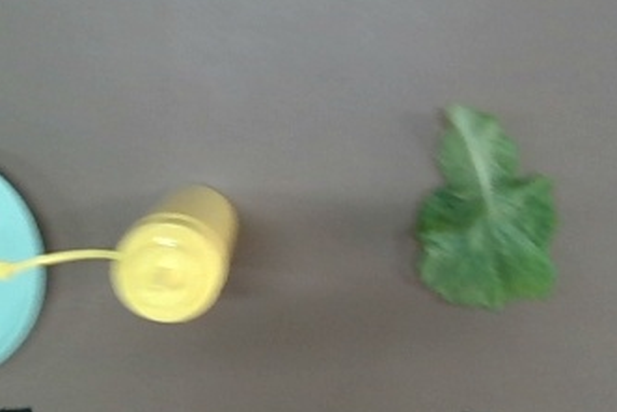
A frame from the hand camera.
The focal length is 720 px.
Scanning the picture right to left like Arabic text, which would you reach first, the bottle @ (176,258) or the leaf?
Answer:
the leaf
Two claims: the bottle @ (176,258) is to the left of the leaf, or the bottle @ (176,258) is to the right of the leaf, from the camera's view. Which direction appears in the true claim: right or left?
Answer:
left
